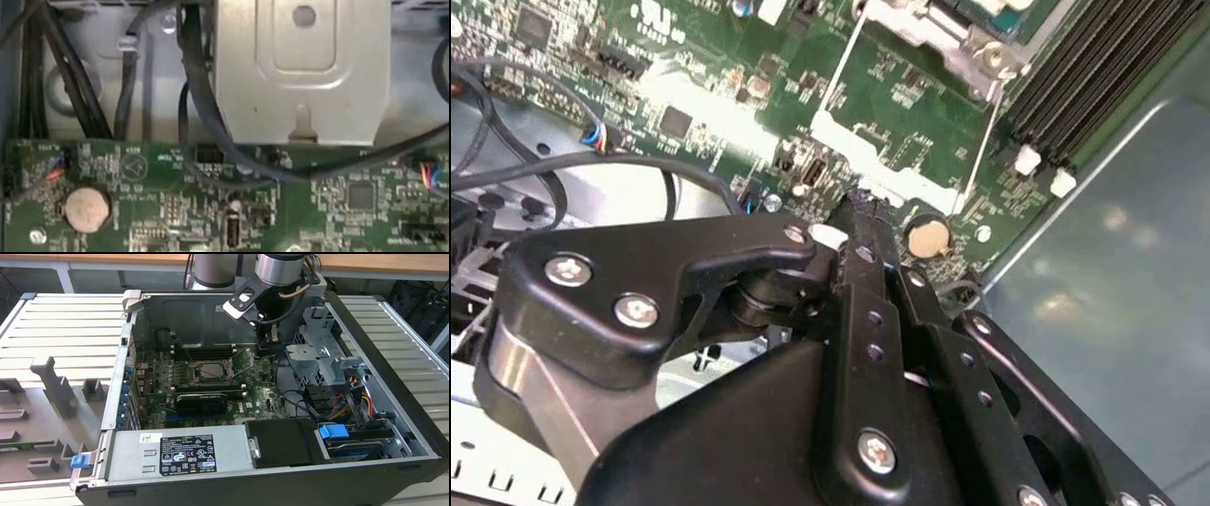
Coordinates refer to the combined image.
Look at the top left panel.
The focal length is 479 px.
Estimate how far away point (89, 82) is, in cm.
22.7
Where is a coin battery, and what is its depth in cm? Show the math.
Position in the image: (85, 209)
Opposite edges: (70, 193), (101, 225)
Span in pixels = √((101 − 70)² + (225 − 193)²) = 45 px
Real span ≈ 2.0 cm
Depth = focal length × real span ÷ span in pixels = 479 × 2.0 ÷ 45 = 21.3 cm
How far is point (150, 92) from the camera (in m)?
0.23
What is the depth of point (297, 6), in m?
0.13
